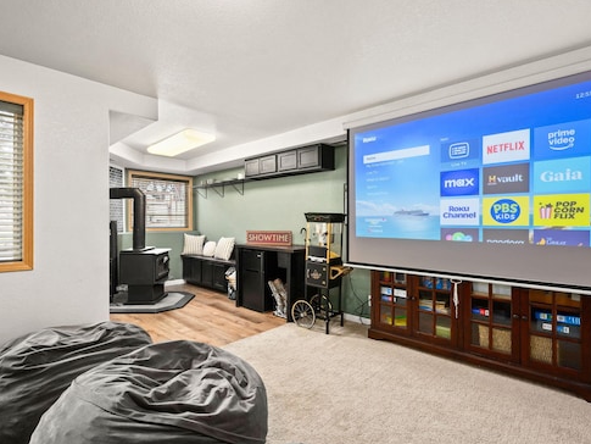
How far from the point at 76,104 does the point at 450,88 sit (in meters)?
3.37

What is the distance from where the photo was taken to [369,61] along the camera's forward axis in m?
2.52

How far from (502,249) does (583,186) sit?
678 mm

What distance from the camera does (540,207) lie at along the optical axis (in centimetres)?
246

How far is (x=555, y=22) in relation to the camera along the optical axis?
2.06m

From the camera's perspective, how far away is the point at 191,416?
121 cm

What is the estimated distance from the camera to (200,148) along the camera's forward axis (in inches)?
206

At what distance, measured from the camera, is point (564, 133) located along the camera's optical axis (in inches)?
93.4

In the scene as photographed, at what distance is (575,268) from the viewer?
7.66 feet

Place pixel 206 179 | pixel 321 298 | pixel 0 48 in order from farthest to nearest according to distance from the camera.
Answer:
pixel 206 179
pixel 321 298
pixel 0 48

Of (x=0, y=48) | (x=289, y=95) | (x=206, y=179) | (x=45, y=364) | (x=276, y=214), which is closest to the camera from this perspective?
(x=45, y=364)

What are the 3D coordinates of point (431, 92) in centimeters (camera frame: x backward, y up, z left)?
(-310, 126, -132)

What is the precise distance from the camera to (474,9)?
1.92 meters

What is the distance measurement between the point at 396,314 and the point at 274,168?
2608mm

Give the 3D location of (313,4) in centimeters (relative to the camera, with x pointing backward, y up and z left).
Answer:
(-184, 126, -10)

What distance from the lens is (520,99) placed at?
2558 mm

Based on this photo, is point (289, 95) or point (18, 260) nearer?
point (18, 260)

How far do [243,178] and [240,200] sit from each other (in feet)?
1.75

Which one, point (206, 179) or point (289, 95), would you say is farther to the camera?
point (206, 179)

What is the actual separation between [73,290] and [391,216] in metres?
3.04

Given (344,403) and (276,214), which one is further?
(276,214)

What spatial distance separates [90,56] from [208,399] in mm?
2579

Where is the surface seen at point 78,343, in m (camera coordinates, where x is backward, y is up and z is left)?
(-1.87, -0.75, 1.34)
